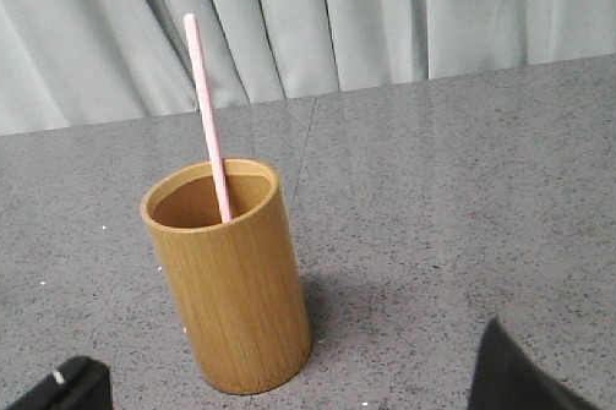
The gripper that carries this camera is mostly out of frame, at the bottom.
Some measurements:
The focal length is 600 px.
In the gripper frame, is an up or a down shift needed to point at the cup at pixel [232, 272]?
To aim directly at the cup at pixel [232, 272], the end effector must shift, in its own frame, down.
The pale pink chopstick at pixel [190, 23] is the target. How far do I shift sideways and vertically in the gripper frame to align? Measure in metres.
In the tool frame, pointing the fingers straight at the pale pink chopstick at pixel [190, 23] calls for a shift of 0.056 m to the left and 0.060 m up.
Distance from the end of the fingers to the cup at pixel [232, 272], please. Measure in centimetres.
Looks like 21.6 cm.
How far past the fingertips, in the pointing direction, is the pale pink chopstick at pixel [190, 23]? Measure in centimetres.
Roughly 28.4 cm.
